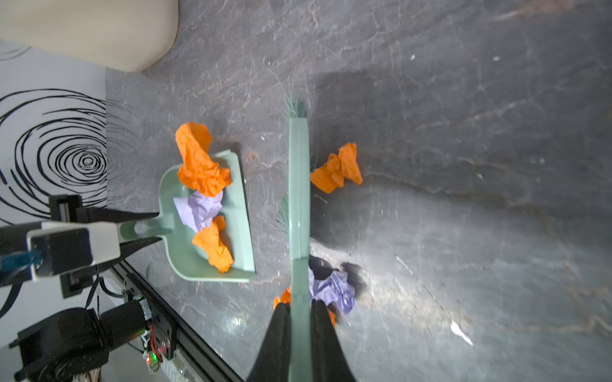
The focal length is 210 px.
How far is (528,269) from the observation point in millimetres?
126

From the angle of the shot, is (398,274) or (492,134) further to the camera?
(398,274)

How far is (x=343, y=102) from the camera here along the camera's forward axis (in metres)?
0.182

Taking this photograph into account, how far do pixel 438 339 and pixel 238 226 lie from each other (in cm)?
21.5

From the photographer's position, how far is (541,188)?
12.2 centimetres

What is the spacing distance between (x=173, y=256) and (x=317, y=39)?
11.73 inches

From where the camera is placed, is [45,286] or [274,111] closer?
[274,111]

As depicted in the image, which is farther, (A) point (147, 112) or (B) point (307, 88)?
(A) point (147, 112)

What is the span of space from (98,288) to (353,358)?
26.08 inches

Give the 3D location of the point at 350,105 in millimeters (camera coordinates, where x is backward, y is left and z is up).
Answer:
(-179, -43, 66)

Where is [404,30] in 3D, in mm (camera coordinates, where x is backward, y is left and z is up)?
(-154, -76, 108)

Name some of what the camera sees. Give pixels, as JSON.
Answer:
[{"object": "mint-green brush", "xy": [298, 185]}]

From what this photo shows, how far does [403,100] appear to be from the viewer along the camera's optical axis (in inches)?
6.19

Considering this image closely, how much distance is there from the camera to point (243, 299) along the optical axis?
0.269 metres

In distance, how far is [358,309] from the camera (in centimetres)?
18.6

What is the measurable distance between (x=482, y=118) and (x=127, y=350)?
2.452 ft

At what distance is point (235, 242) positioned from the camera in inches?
10.61

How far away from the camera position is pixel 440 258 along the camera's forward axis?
151 millimetres
